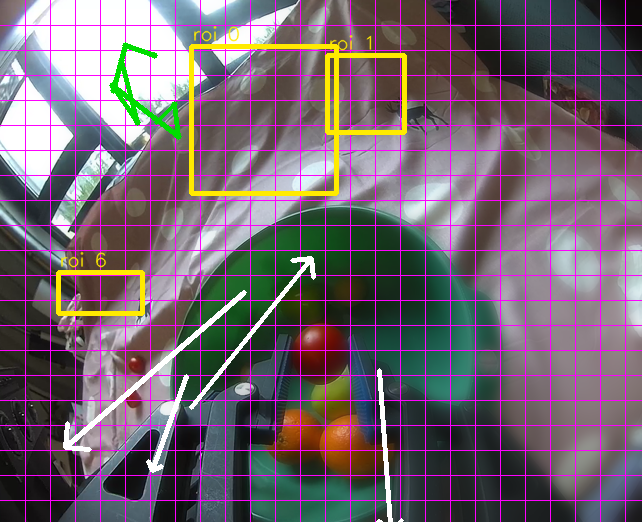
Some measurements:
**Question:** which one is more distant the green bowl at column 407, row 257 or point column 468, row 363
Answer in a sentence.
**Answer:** It would be the green bowl at column 407, row 257.

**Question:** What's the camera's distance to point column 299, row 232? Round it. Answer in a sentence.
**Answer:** It's roughly 19 centimetres from the lens.

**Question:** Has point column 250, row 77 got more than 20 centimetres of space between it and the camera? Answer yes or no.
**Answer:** Yes

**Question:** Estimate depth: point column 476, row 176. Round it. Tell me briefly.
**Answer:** 23 centimetres from the camera.

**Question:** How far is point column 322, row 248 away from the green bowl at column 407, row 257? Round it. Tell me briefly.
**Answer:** Straight line: 8 centimetres.

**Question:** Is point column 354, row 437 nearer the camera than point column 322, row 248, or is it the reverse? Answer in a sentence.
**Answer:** Point column 354, row 437 sits closer.

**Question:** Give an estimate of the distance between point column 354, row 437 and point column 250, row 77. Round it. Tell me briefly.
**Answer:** About 59 centimetres.

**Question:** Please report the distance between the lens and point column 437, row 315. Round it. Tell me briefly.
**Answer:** About 14 centimetres.

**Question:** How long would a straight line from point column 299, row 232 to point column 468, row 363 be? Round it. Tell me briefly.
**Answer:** 15 centimetres

